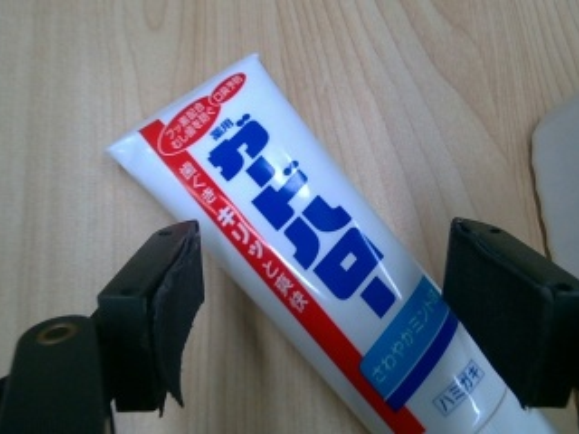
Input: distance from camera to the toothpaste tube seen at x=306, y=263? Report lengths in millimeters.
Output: 105 millimeters
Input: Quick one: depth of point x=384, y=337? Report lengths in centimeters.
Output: 10.3 centimeters
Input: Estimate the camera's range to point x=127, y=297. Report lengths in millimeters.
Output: 62 millimeters
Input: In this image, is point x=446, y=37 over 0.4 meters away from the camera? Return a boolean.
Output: False
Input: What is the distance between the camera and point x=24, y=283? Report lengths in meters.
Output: 0.122 meters
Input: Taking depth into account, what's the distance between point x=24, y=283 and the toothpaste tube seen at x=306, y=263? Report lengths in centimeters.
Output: 8.9 centimeters
